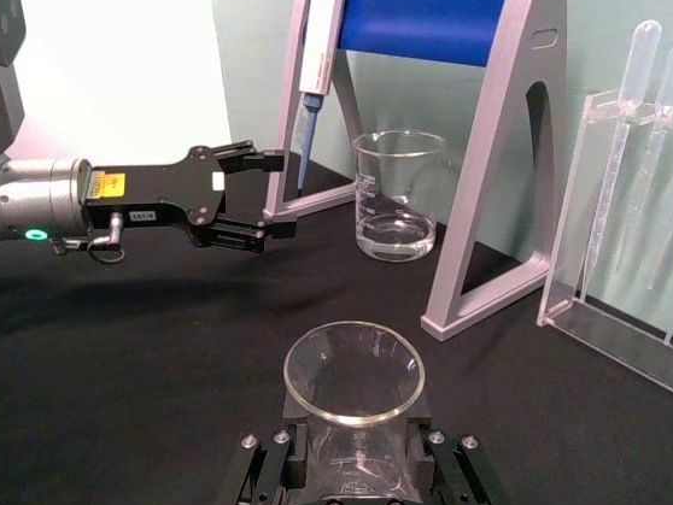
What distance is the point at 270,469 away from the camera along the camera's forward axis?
12.5 cm

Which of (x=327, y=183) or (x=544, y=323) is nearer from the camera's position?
(x=544, y=323)

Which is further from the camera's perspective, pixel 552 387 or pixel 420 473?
pixel 552 387

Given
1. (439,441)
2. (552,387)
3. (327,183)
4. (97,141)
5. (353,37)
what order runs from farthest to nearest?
(97,141) > (327,183) > (353,37) > (552,387) > (439,441)

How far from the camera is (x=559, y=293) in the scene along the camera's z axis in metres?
0.393

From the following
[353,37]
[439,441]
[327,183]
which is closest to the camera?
[439,441]

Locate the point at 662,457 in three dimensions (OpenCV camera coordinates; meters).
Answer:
(0.196, 0.123, 0.284)

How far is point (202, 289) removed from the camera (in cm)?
45.8

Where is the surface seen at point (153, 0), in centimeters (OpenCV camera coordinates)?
(-33.6, -46.5, 86.4)

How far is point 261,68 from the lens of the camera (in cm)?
84.3

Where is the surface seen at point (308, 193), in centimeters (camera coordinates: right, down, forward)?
(-4.0, -8.3, 67.1)

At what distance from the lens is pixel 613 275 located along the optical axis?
1.344ft

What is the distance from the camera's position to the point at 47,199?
0.318 metres

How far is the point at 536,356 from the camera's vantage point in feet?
1.197

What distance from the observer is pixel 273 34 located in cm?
77.6

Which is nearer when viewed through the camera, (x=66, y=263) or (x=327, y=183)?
(x=66, y=263)

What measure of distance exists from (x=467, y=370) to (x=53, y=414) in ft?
0.972

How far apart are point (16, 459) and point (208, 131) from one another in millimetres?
833

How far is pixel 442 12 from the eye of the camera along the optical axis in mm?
361

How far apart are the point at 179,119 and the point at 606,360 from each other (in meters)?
0.896

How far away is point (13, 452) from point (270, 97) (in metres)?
0.691

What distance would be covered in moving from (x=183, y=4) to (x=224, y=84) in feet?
0.545

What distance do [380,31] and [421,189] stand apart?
14.8cm
